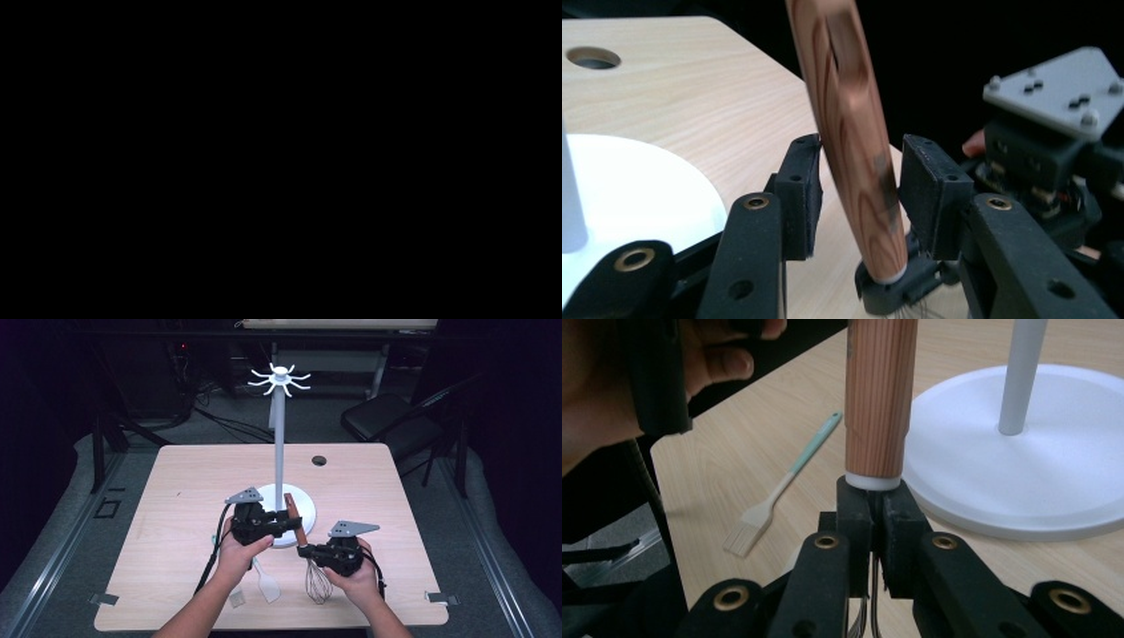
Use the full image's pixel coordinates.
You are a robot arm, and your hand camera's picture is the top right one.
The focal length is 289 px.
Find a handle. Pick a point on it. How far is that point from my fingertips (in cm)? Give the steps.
Where the fingertips would meet: pixel (867, 178), depth ≈ 11.4 cm
Handle: pixel (854, 120), depth ≈ 9.0 cm
Forward = object depth - fingertip depth = 9.0 - 11.4 = -2.4 cm
Right of the fingertips ≈ -0.6 cm
Down from the fingertips ≈ -2.0 cm
Straight-line distance = √(forward² + right² + down²) = √((-2.4)² + (-0.6)² + (-2.0)²) = 3.2 cm
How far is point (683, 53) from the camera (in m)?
0.423
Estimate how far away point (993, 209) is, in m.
0.071
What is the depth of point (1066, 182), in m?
0.147
